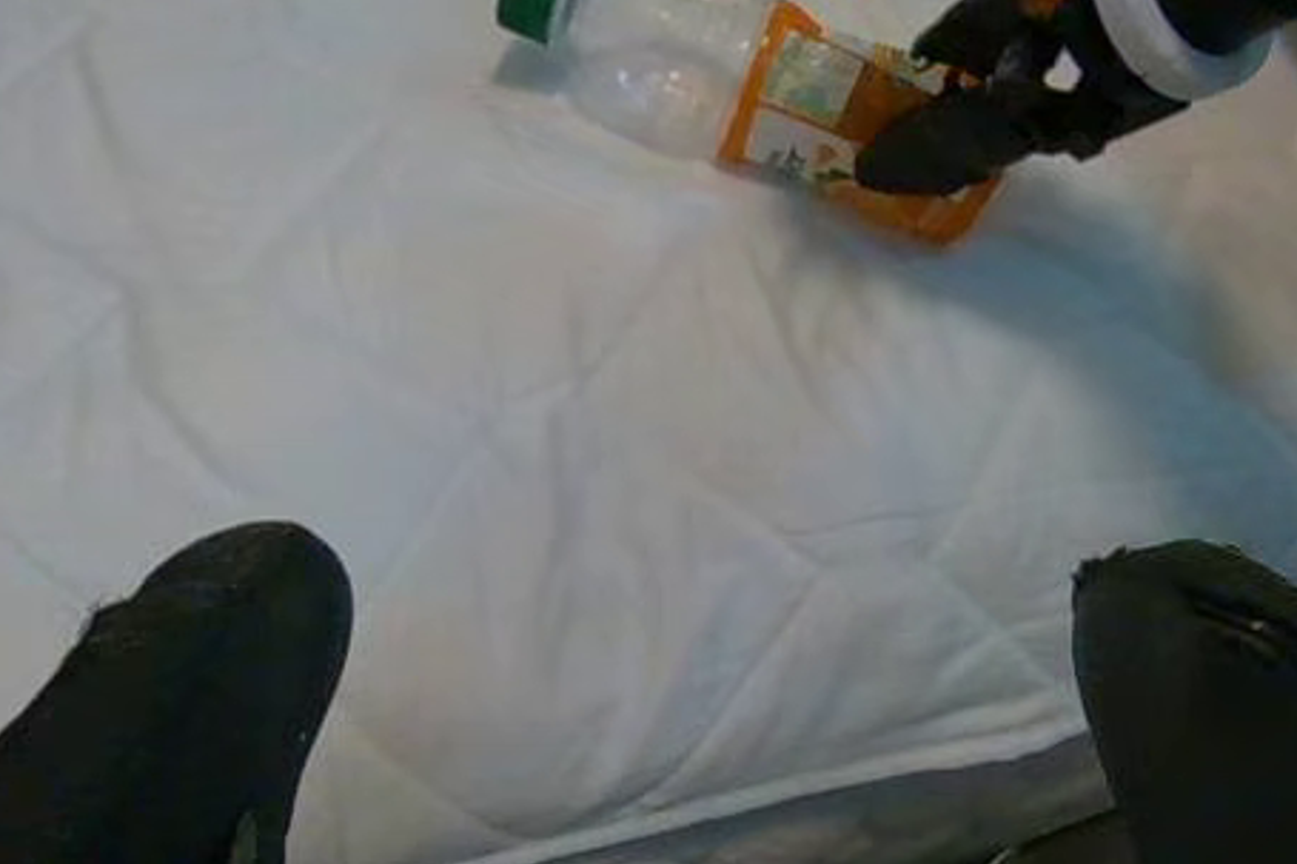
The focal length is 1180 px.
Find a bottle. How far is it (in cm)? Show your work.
Pixel: (688, 64)
Opposite edges: (715, 158), (785, 2)
Apparent span = sqrt((785 - 715)^2 + (158 - 2)^2) = 171 px
Actual span ≈ 5.4 cm
Depth = focal length * actual span / apparent span = 1180 * 5.4 / 171 = 37.3 cm
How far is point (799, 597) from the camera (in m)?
0.34
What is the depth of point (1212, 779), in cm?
7.9
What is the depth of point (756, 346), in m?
0.36
